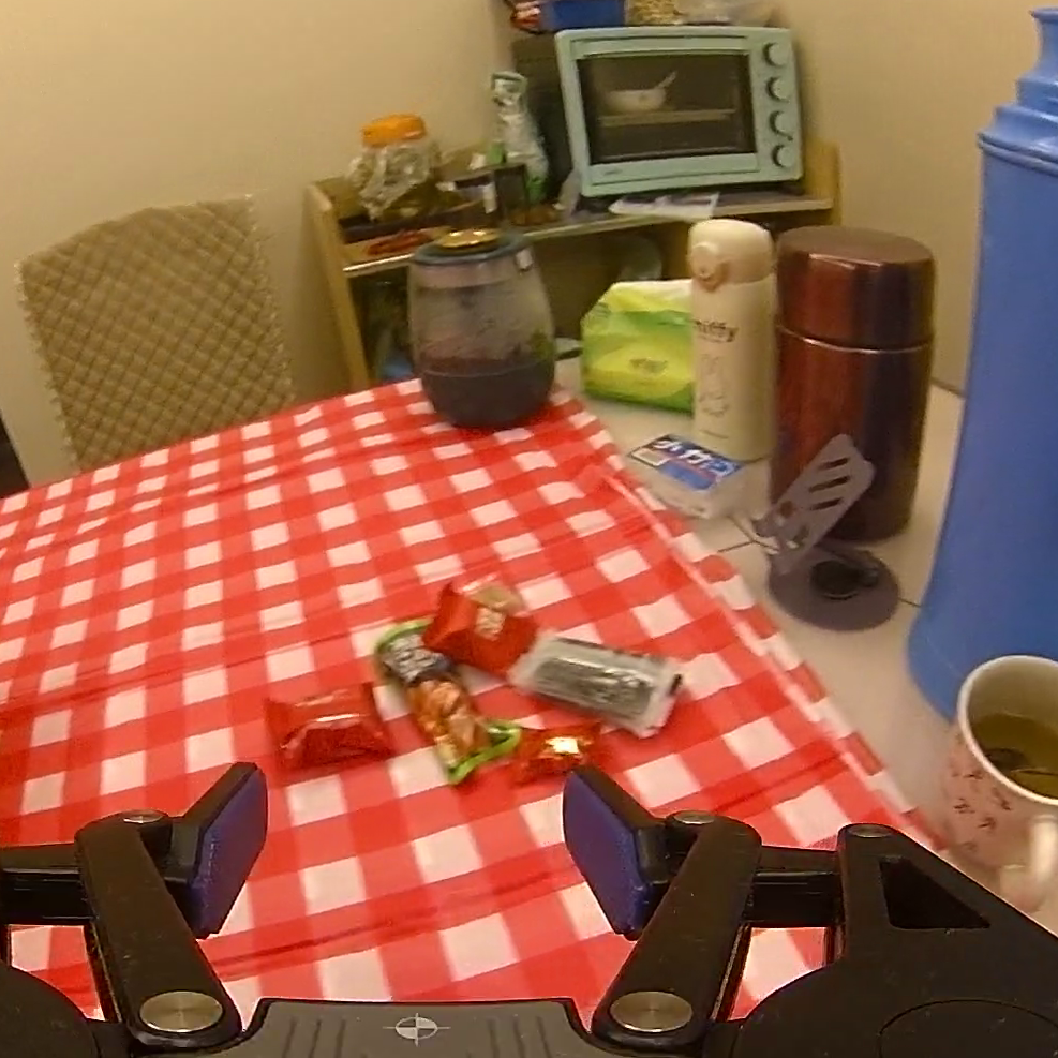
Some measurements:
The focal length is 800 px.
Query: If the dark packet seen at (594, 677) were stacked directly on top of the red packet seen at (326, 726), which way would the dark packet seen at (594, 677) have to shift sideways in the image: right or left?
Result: left
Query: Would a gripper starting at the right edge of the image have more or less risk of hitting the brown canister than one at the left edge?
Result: more
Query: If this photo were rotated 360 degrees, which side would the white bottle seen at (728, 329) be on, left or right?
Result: right
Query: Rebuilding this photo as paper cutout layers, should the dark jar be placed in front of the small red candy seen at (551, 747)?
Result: no
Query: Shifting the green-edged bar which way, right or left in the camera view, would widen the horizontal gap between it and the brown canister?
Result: left
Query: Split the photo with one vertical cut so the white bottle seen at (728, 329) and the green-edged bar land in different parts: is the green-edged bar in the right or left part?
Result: left
